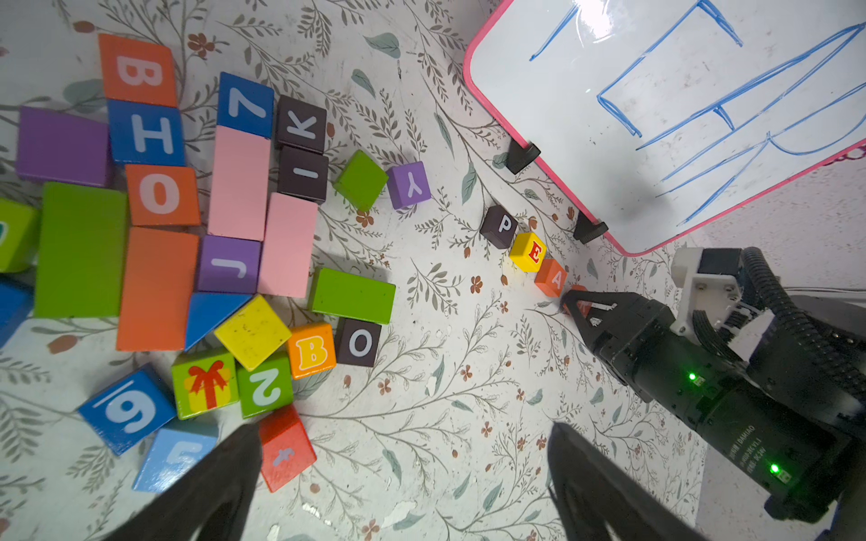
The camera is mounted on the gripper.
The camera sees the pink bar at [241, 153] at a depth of 18.2 cm.
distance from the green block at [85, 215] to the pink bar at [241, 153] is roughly 7.8 cm
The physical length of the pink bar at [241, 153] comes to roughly 6.0 cm.
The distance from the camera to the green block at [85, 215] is 14.6 cm.
